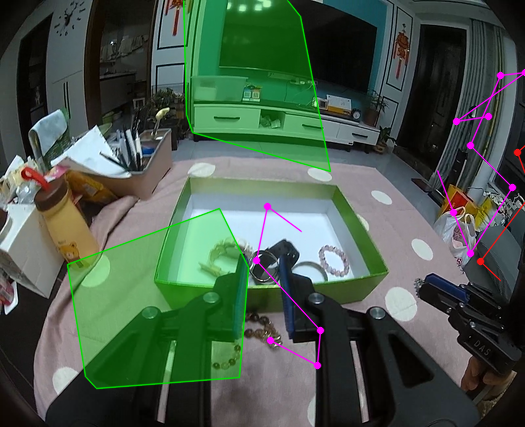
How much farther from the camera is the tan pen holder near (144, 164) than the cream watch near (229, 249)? 9.5 cm
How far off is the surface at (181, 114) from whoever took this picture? 168.0 cm
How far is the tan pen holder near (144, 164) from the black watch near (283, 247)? 34.3 cm
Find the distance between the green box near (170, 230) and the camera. 23.8 cm
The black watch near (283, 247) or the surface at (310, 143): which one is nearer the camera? the black watch near (283, 247)
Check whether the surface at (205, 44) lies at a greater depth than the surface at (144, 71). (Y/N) N
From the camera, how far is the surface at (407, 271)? 30.3 cm
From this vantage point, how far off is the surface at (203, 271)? 27.1 cm
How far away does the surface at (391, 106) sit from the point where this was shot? 204.6 cm
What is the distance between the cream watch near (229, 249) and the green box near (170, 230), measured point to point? 8.7 cm
